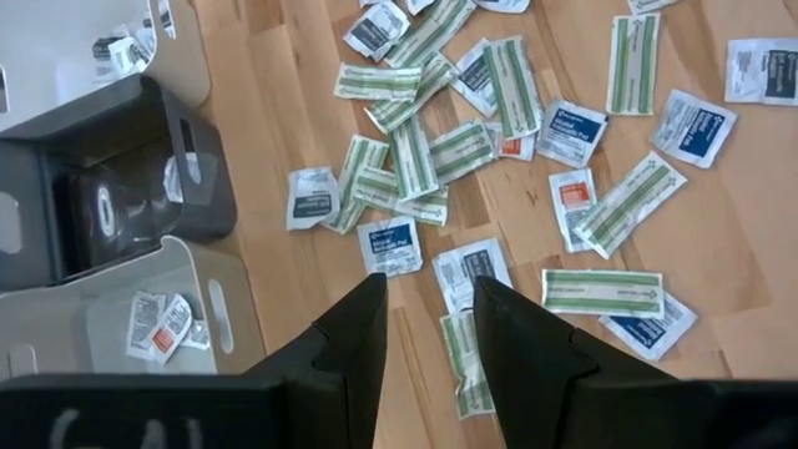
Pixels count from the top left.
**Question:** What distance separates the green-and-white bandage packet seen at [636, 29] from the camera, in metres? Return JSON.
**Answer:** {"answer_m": 0.329}

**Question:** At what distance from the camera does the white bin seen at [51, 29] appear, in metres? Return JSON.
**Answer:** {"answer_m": 0.407}

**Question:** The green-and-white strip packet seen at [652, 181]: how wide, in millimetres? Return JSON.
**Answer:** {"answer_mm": 33}

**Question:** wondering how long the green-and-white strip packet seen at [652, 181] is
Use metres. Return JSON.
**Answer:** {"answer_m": 0.087}

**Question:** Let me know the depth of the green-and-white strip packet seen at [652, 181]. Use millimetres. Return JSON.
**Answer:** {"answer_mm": 311}

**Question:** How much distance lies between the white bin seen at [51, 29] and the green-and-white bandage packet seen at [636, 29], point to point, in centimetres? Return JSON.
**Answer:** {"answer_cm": 55.7}

